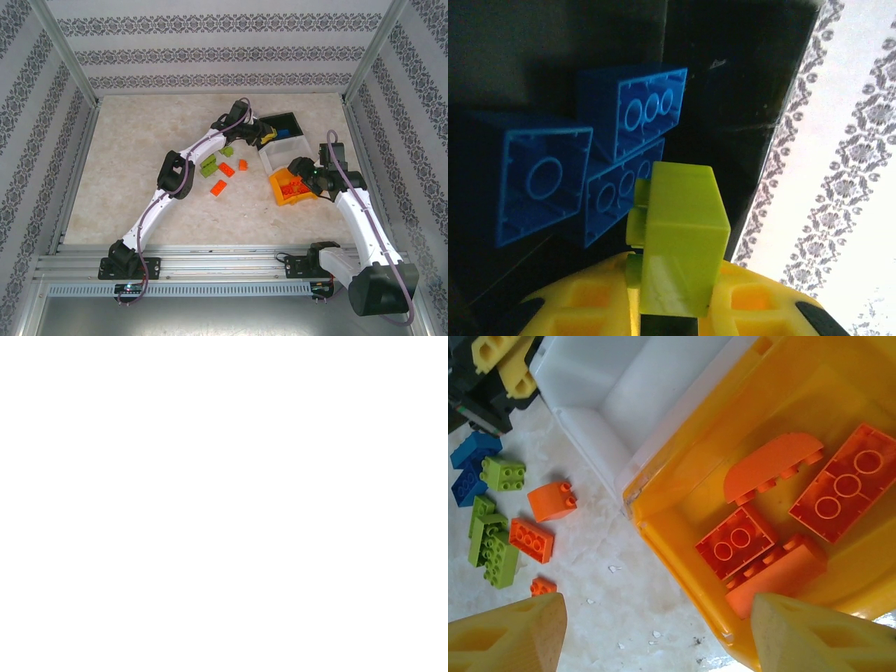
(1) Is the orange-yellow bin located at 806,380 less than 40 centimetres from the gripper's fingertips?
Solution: yes
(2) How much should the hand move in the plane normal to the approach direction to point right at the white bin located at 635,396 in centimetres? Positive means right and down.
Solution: (-1.9, -3.9)
